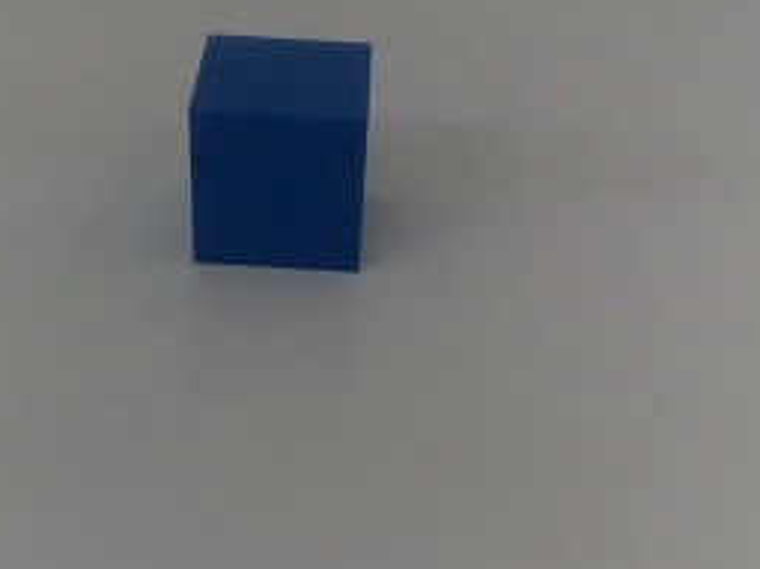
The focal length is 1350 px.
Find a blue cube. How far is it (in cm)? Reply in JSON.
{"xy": [281, 93], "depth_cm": 39.0}
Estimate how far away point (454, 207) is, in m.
0.452
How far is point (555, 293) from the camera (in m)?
0.413
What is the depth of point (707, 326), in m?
0.401
